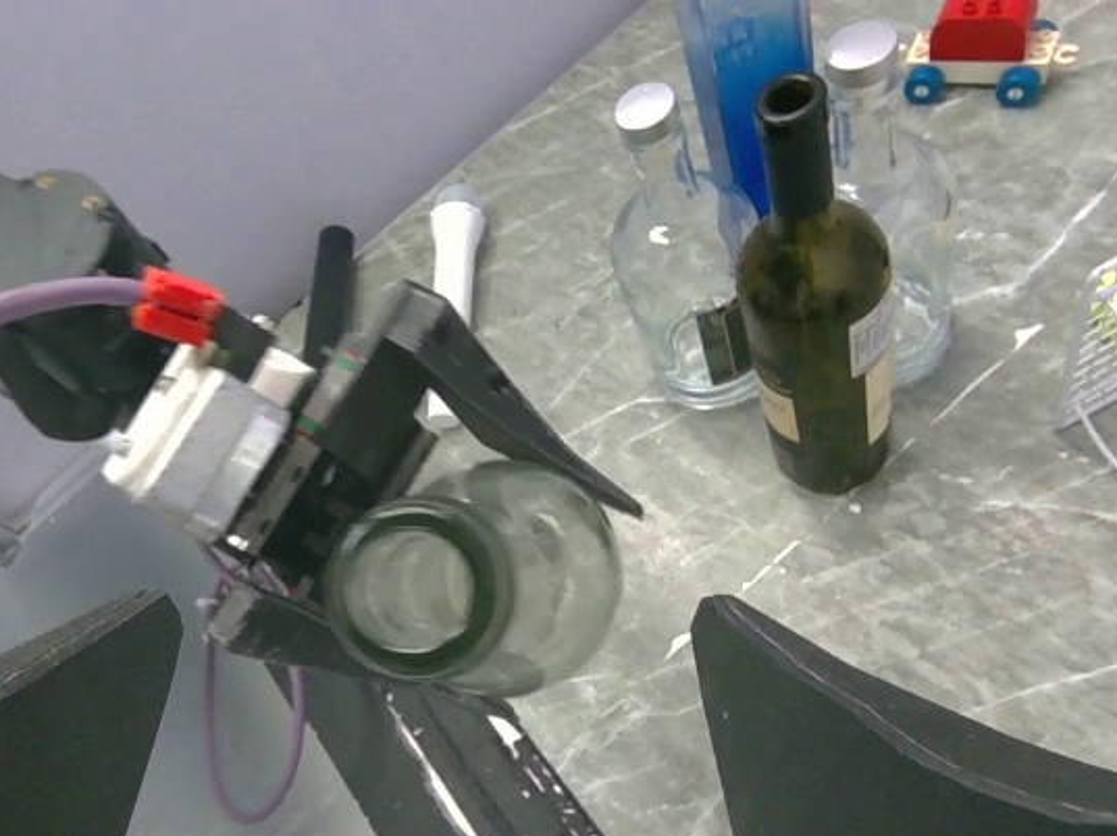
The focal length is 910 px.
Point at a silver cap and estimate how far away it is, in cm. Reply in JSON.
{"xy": [872, 67], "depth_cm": 42.4}
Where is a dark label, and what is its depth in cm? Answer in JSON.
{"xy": [724, 348], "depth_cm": 58.2}
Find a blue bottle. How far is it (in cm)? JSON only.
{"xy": [731, 46], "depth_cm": 51.0}
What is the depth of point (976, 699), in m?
0.50
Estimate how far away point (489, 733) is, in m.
0.60
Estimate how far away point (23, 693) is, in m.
0.10
